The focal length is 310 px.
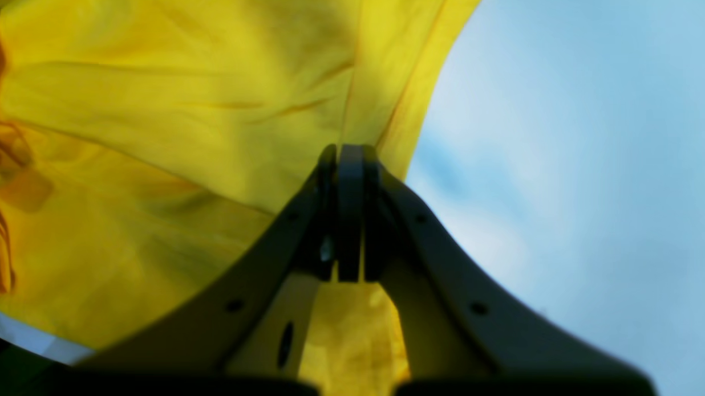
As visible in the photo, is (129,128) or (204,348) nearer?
(204,348)

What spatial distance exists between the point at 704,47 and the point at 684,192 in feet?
0.223

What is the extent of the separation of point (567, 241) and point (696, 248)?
0.064 meters

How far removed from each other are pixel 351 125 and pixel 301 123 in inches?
0.93

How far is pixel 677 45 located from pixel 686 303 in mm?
131

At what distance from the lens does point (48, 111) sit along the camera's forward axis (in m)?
0.152

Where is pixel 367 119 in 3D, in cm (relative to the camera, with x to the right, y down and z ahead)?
(0.7, -3.6, 14.4)

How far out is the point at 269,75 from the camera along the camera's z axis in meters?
0.147

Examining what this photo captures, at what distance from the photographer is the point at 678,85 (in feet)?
0.468

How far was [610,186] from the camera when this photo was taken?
6.04 inches

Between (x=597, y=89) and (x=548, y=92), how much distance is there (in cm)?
2.3

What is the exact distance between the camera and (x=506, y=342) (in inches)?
1.97

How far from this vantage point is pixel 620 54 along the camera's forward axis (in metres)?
0.143

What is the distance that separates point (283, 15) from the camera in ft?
0.469

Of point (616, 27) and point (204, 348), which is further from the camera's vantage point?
point (616, 27)

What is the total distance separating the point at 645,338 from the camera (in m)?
0.166

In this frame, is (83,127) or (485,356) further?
(83,127)

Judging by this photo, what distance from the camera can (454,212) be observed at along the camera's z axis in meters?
0.163

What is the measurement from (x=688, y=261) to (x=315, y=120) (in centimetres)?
20.2

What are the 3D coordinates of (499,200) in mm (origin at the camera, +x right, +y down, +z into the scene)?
(76, 1, 160)

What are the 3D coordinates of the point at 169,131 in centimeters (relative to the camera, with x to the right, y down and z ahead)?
(-9.0, -3.2, 15.3)
